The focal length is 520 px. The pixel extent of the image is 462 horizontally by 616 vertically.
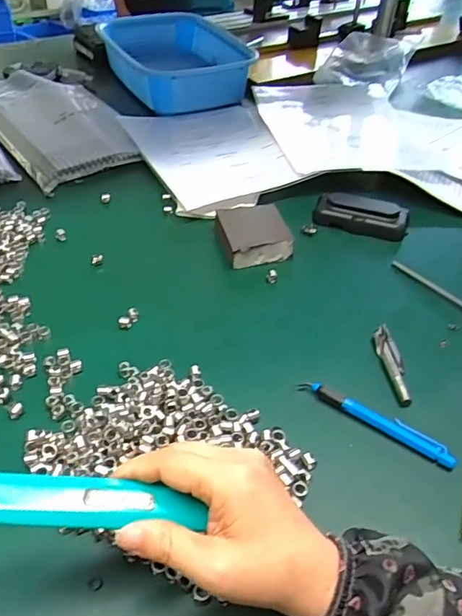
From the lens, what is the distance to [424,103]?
947mm

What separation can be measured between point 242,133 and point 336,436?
1.736ft

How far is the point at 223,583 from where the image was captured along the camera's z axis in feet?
0.786

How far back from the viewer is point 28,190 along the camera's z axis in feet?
2.170

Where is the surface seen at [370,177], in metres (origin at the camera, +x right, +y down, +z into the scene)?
(0.180, -0.168, 0.682)

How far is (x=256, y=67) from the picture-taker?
1145 millimetres

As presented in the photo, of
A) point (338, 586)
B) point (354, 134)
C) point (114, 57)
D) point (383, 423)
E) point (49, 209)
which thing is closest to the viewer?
point (338, 586)

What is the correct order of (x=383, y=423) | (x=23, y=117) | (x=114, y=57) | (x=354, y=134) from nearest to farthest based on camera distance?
(x=383, y=423)
(x=23, y=117)
(x=114, y=57)
(x=354, y=134)

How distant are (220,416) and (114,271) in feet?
0.737

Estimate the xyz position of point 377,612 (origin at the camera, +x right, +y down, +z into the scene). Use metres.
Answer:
(0.067, 0.141, 0.240)

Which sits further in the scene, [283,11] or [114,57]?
[283,11]

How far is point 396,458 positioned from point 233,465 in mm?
182

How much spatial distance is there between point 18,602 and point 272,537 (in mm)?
167

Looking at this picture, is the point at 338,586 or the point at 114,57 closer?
the point at 338,586

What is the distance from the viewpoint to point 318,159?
1.052 metres

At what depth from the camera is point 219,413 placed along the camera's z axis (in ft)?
1.320

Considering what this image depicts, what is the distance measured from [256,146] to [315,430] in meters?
0.461

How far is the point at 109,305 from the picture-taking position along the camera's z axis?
0.514 m

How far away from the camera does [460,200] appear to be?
69.7 cm

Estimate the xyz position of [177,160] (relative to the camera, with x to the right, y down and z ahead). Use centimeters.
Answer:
(-7.2, -19.8, 70.3)

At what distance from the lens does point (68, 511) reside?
25.5 cm

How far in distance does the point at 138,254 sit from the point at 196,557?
378mm

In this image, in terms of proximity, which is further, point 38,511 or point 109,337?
point 109,337
